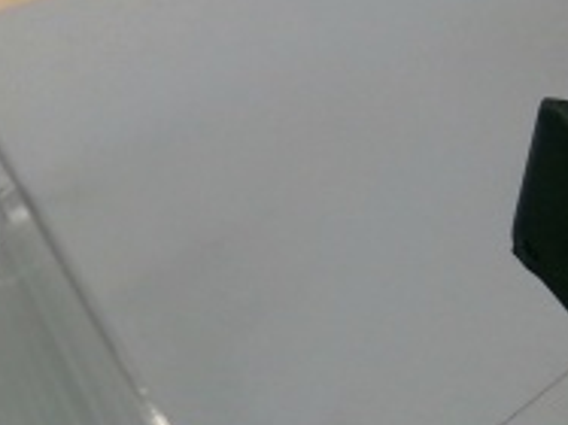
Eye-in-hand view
In this photo, does pixel 86,204 lie less than 0.4 m from the point the shot was taken from?
Options: No | Yes
Yes

If I'm looking through this camera, how far away is pixel 417,232?
Options: 0.290 m | 0.180 m
0.290 m

Distance of pixel 74,250 from the lens?
Options: 0.125 m | 0.061 m | 0.030 m | 0.257 m
0.257 m

What's the z-distance of pixel 214,253 from the camera?
Options: 0.267 m | 0.413 m
0.267 m

Camera-to-pixel 86,198 range?
Options: 0.124 m | 0.056 m | 0.598 m | 0.272 m
0.272 m

